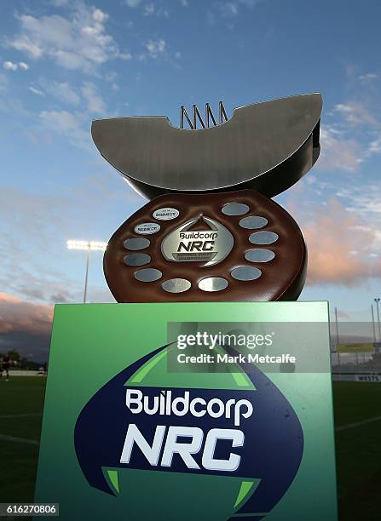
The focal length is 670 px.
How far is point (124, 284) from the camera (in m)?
1.343
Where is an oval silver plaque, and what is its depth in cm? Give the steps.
Position in the image: (198, 243)
Endpoints: (161, 246), (233, 239)
Apparent span = √((233 − 161)² + (246 − 239)²) = 72 px
Real span ≈ 14.7 cm
Depth = focal length × real span / apparent span = 670 × 14.7 / 72 = 136.8 cm
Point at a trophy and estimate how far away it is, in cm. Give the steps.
Position in the image: (210, 203)
Endpoints: (118, 301), (311, 94)
Apparent span = √((311 − 118)² + (301 − 94)²) = 283 px
Real span ≈ 60.6 cm
Depth = focal length × real span / apparent span = 670 × 60.6 / 283 = 143.5 cm
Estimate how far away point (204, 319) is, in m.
1.080
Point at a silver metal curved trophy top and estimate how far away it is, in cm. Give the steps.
Position in the image: (216, 148)
Endpoints: (103, 157), (318, 140)
Apparent span = √((318 − 103)² + (157 − 140)²) = 216 px
Real span ≈ 47.4 cm
Depth = focal length × real span / apparent span = 670 × 47.4 / 216 = 147.0 cm
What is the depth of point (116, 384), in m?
1.085
